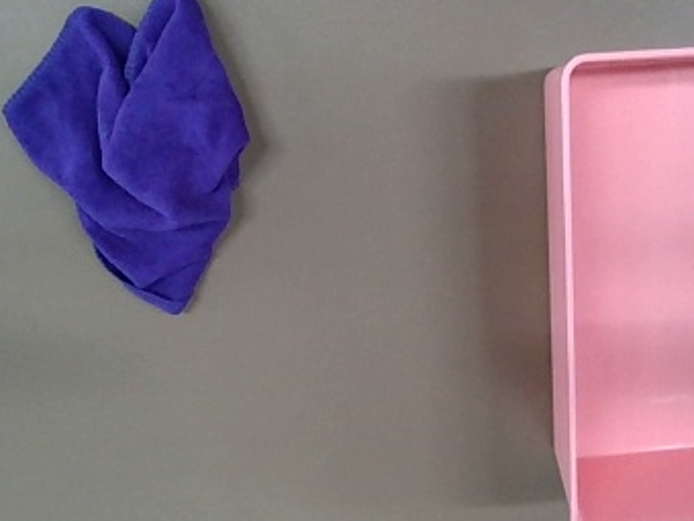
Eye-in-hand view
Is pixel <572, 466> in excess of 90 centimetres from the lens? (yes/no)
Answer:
no
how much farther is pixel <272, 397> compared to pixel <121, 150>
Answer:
by 9.1 centimetres
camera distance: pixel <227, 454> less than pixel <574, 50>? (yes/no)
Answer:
no
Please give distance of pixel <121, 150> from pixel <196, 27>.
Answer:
The distance is about 9.3 centimetres.
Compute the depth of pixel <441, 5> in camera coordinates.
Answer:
Approximately 53.4 centimetres.
